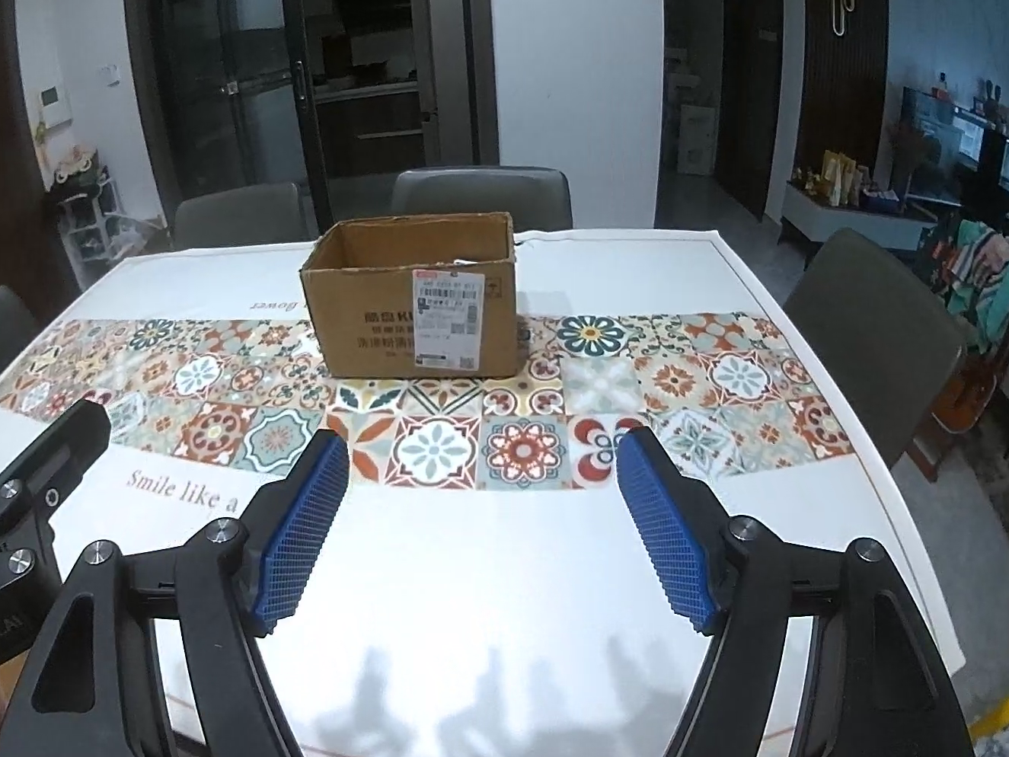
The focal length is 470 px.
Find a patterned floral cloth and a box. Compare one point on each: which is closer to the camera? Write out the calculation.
Patterned floral cloth: pixel (239, 394), depth ≈ 54.0 cm
Box: pixel (404, 298), depth ≈ 48.6 cm
Compare the depths: 48.6 < 54.0
Closer: box
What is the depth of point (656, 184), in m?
1.615
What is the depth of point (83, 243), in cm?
165.4
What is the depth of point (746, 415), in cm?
45.8
